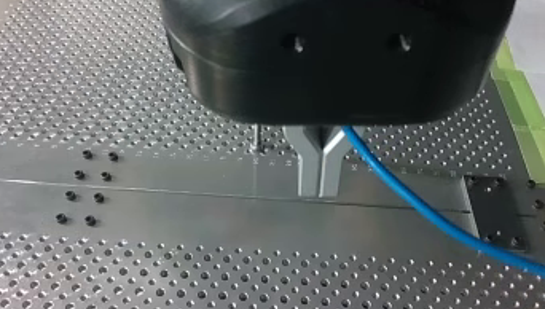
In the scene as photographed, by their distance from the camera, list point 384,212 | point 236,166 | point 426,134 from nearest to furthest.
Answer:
point 384,212 → point 236,166 → point 426,134

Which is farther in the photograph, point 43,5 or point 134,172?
point 43,5

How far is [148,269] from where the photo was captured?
19.02 inches

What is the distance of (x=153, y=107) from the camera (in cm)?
63.6

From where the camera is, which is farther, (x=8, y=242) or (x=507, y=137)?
(x=507, y=137)

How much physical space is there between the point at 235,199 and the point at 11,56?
0.401m

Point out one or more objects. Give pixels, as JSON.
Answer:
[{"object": "blue cable", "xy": [423, 209]}]

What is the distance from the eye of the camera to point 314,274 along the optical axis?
491mm

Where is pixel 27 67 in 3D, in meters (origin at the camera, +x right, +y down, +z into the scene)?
(-0.334, -0.119, 0.675)

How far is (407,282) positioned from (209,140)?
28.4cm

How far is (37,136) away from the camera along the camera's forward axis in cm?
59.5

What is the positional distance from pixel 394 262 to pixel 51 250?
35.0 centimetres

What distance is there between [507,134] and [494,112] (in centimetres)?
4.2

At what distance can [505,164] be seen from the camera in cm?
59.5

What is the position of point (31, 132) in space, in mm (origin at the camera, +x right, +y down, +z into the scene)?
(-293, -26, 597)

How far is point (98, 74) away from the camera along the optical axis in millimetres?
673

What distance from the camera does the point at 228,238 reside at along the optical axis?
0.511 m

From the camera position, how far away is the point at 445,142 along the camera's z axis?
2.019 feet
